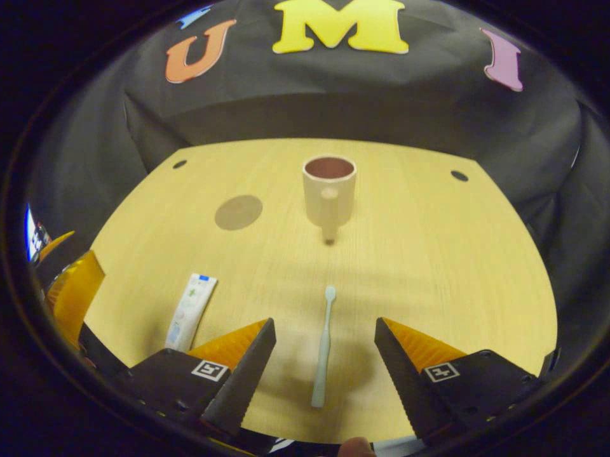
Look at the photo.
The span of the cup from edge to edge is 2.6 inches.
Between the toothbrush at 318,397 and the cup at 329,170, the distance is 13.6 inches.
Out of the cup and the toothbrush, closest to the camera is the toothbrush.
